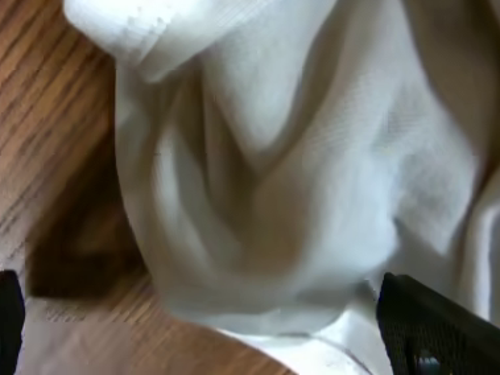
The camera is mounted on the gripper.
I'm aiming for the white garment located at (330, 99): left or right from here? right
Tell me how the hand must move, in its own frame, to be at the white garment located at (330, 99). right 0.9 inches; up 1.7 inches; forward 0.3 inches
